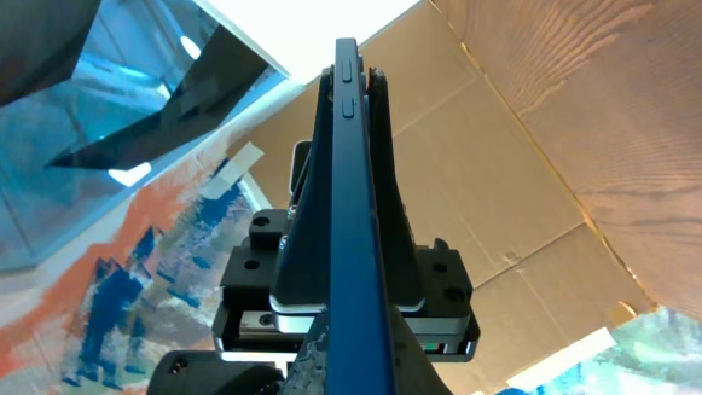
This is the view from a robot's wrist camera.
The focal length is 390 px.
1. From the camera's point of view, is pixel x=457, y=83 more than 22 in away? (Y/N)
Y
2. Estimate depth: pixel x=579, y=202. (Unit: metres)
The depth is 0.830 m.
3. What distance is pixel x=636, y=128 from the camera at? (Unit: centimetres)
I'd estimate 47.8 cm.
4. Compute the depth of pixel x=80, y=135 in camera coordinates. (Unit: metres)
Pixel x=80, y=135 sits about 0.788 m away.
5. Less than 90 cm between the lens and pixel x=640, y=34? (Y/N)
Y
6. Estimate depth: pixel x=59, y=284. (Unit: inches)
It's roughly 39.4 in from the lens.
